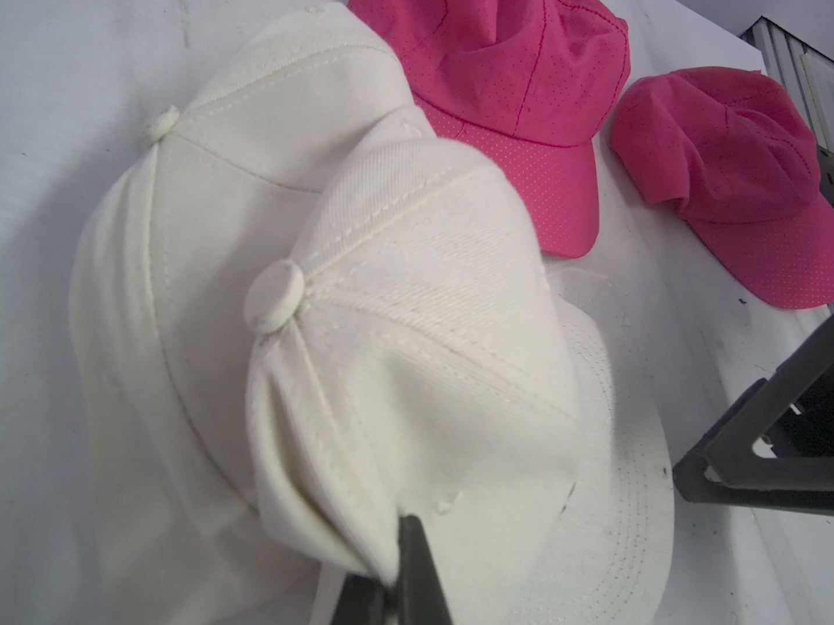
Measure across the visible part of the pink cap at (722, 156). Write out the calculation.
Actual size ~ 20.5 cm
Opposite edges: (670, 73), (815, 306)
Size in the image = sqrt((815 - 670)**2 + (306 - 73)**2) = 274 px
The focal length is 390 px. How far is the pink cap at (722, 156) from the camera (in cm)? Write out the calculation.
Depth = focal length * actual size / size in the image = 390 * 20.5 / 274 = 29.2 cm
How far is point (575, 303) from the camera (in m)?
0.250
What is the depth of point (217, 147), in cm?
13.2
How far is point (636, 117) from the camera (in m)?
0.299
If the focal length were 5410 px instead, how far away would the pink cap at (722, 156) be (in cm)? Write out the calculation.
Depth = focal length * actual size / size in the image = 5410 * 20.5 / 274 = 404.8 cm
